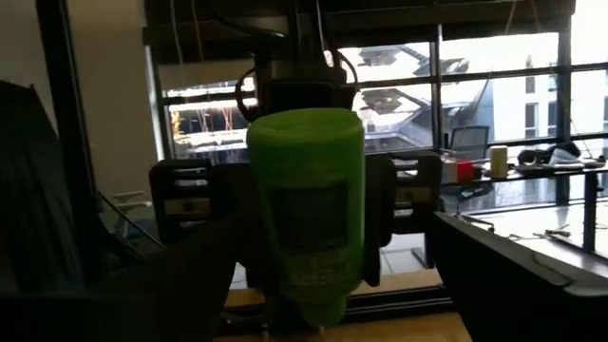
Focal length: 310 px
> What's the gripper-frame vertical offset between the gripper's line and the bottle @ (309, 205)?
0.008 m up
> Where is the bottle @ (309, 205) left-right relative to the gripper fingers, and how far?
0.011 m to the left
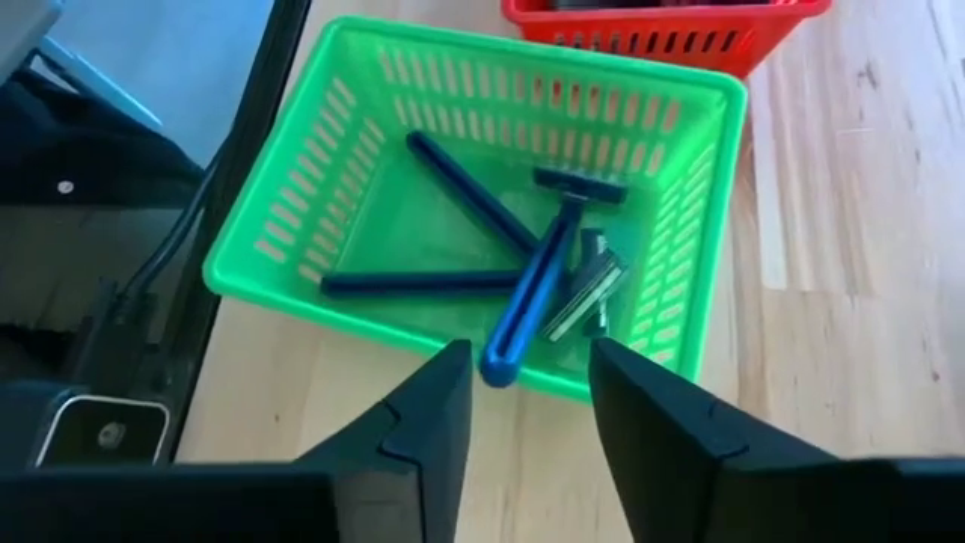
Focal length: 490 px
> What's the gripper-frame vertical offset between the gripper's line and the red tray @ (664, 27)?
0.076 m up
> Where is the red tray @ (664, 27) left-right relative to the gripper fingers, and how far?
0.050 m to the right
